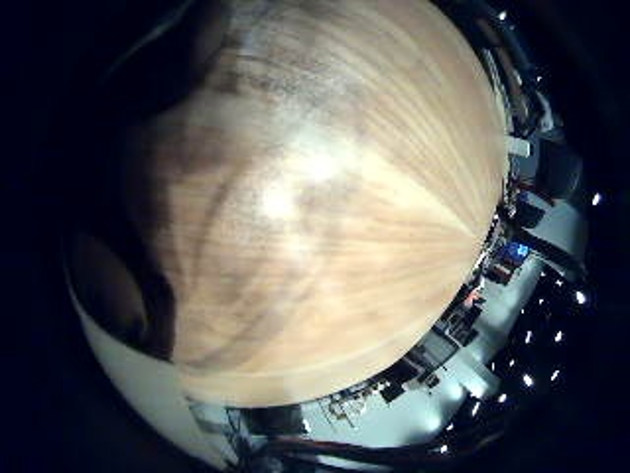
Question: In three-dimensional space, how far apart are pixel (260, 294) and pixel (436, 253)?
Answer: 11.5 cm

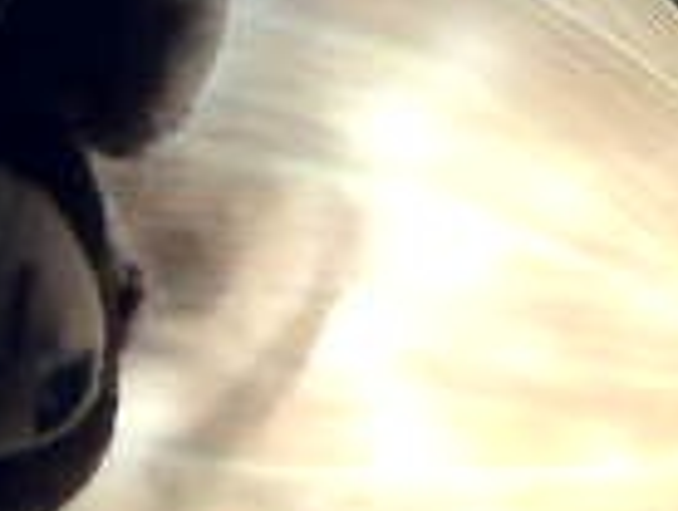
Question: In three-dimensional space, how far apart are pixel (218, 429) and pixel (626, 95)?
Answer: 34.2 cm

